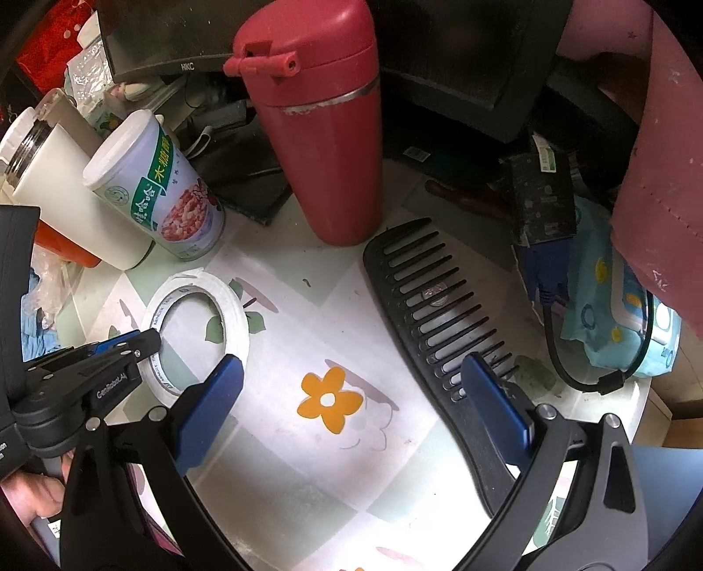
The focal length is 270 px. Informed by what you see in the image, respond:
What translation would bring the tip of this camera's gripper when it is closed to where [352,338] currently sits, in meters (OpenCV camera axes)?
(-0.001, 0.000, 0.043)

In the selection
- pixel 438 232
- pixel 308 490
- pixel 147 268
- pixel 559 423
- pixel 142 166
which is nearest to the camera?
pixel 559 423

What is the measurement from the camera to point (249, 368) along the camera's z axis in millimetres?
171

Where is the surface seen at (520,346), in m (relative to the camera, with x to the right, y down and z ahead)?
(0.116, 0.045, 0.158)

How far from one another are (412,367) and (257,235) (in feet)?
0.497

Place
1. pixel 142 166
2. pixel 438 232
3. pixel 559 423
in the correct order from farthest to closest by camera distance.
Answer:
pixel 438 232
pixel 142 166
pixel 559 423

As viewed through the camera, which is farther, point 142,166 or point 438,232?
point 438,232

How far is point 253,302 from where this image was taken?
187mm

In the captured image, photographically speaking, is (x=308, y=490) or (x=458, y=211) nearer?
(x=308, y=490)

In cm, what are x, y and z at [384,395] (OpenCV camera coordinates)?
(2.0, 7.1, 15.8)

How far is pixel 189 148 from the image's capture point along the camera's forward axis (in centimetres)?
22.0

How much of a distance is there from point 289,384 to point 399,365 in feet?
0.237

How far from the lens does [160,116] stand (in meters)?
0.191

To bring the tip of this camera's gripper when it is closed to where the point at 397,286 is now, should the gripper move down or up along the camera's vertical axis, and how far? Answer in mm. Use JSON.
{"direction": "up", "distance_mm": 33}

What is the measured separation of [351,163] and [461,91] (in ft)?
0.212

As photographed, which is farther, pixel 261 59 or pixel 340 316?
pixel 340 316

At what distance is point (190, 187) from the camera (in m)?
0.159

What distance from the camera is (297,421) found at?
0.156 m

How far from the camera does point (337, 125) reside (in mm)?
94

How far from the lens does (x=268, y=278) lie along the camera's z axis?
7.57 inches

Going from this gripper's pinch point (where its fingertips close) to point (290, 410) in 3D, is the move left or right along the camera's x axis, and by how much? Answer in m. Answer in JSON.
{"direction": "left", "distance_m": 0.041}

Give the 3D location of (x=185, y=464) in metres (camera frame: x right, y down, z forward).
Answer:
(-0.049, 0.054, 0.055)

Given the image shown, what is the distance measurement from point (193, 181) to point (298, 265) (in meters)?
0.102

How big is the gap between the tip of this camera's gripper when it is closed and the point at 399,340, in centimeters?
4.9

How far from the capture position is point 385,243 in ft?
0.610

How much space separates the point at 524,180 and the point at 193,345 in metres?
0.240

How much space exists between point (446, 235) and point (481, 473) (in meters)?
0.169
